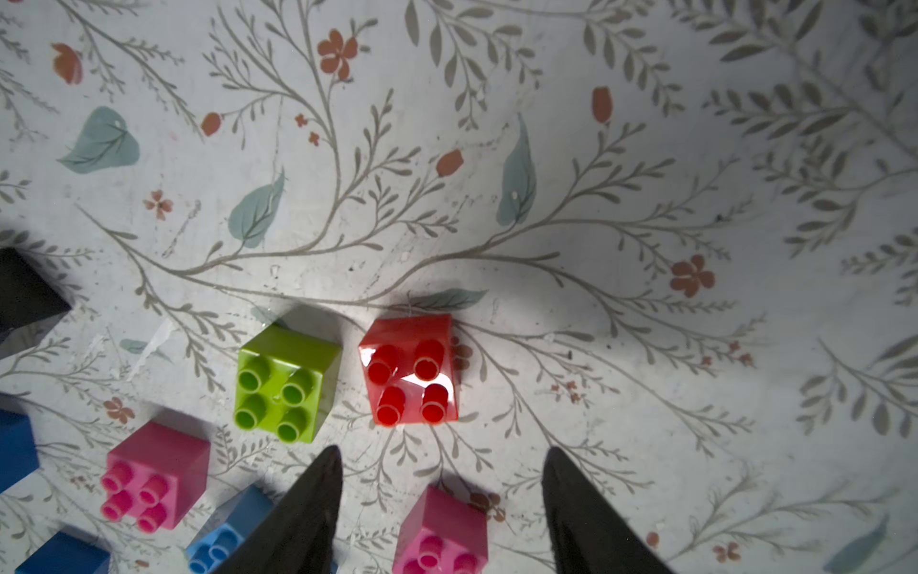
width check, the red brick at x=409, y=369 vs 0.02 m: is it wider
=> yes
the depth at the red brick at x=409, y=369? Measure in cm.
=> 11.2 cm
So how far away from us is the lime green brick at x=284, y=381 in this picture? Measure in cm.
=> 11.8 cm
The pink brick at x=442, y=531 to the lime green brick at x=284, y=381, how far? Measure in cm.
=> 8.8 cm
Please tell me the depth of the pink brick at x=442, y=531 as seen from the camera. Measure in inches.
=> 5.3 in
